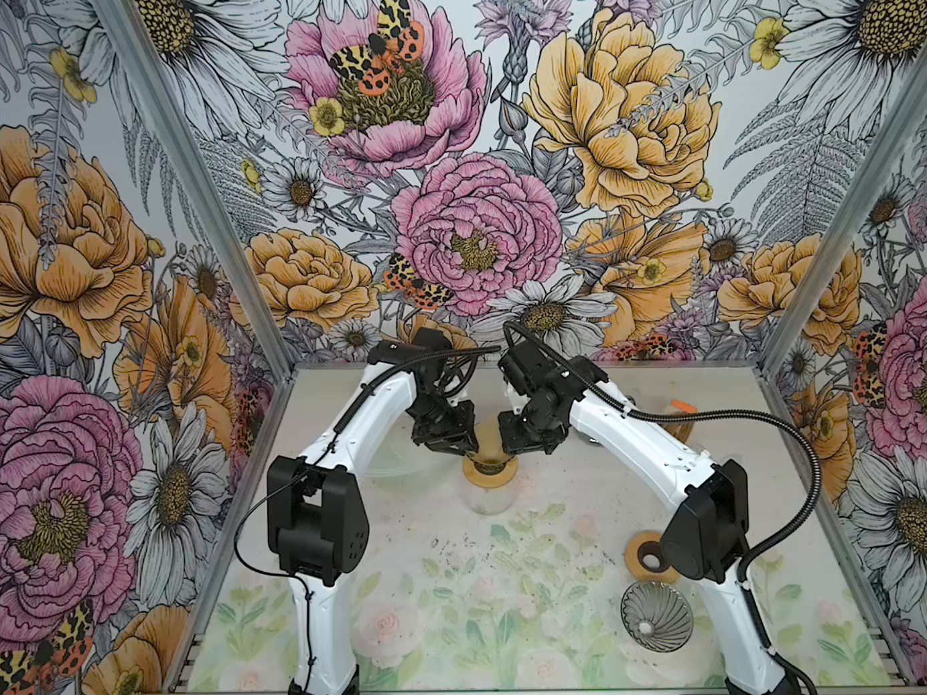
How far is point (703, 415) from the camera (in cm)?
57.2
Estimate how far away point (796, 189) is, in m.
0.96
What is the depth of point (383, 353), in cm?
68.1
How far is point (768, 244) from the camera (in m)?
1.05
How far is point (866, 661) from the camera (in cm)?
81.3
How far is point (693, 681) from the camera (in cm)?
79.6
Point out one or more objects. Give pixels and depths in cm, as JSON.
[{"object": "clear glass carafe", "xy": [487, 501], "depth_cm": 100.5}, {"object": "grey glass dripper", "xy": [656, 613], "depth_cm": 82.9}]
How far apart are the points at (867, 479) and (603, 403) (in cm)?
66.2
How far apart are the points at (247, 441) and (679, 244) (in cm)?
101.4
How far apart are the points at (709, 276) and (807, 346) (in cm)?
28.1
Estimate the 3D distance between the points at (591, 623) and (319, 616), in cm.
46.1
